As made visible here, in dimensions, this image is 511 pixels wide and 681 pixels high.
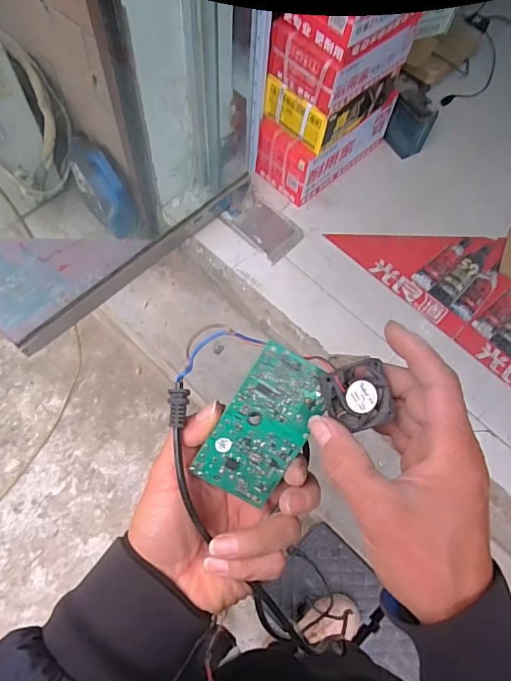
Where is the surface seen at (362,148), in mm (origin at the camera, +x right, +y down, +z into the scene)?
(324, -581, 1436)

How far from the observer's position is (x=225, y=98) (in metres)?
1.277

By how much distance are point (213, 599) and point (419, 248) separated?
1304 mm

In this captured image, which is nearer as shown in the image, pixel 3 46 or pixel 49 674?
pixel 49 674

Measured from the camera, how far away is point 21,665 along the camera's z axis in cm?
27.2

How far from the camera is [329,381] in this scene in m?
0.291

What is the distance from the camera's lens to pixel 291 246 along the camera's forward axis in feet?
4.501

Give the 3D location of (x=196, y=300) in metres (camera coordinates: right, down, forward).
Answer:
(-0.183, -0.125, 1.476)

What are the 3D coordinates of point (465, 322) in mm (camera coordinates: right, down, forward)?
(581, -49, 1316)

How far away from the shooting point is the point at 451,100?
1.604 m

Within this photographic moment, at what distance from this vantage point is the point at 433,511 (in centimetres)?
24.5

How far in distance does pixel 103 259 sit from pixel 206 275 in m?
0.404

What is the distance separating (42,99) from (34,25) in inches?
6.67

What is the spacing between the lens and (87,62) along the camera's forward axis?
3.761ft

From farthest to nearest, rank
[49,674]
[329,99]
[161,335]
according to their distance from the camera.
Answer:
[161,335] → [329,99] → [49,674]

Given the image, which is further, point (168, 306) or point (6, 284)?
point (168, 306)

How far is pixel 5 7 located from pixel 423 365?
151.9cm

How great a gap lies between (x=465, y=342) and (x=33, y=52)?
140.4 centimetres

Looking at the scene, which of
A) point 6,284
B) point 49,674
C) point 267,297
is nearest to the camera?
point 49,674

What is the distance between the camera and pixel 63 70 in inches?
49.90

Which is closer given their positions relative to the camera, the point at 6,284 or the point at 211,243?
the point at 6,284

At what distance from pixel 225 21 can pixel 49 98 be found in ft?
1.815

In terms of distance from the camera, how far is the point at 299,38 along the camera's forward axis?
1.048m
